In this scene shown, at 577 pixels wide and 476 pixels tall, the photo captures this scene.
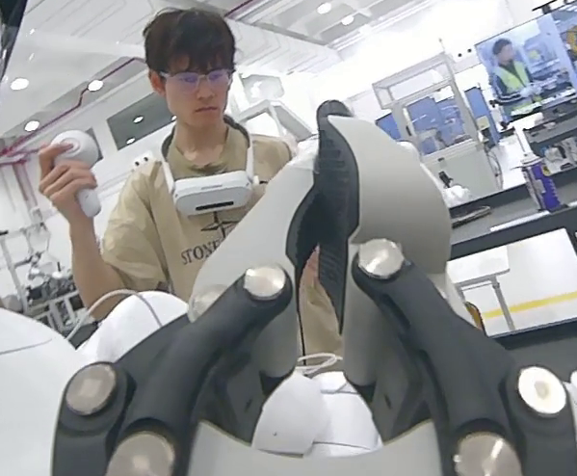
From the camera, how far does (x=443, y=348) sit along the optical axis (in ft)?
0.241

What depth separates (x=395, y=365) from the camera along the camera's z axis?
0.276 ft

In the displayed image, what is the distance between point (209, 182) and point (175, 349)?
826 millimetres

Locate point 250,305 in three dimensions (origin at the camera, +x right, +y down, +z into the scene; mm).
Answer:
(-6, 12, 84)

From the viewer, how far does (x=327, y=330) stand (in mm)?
922

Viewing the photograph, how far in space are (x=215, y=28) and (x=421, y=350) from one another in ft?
2.832

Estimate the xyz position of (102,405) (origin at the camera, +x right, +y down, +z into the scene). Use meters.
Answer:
(-0.026, 0.023, 0.075)

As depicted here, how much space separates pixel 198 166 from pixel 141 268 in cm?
21.3

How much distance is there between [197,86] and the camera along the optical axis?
848 millimetres

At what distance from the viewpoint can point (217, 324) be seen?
8.1 cm

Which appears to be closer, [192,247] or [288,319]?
[288,319]

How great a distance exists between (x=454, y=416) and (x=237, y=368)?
3.5cm

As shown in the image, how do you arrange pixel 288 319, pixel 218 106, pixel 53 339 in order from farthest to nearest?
pixel 218 106 → pixel 53 339 → pixel 288 319

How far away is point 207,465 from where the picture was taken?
2.68 inches

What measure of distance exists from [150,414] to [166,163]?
933mm

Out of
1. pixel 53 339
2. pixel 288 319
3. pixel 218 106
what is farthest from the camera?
pixel 218 106

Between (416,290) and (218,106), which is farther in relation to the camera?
(218,106)

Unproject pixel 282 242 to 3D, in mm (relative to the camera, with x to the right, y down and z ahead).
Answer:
(-1, 2, 98)

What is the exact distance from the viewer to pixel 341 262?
107 mm

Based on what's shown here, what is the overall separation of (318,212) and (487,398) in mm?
58

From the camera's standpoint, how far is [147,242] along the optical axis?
3.046 ft

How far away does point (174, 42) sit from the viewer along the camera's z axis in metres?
0.819
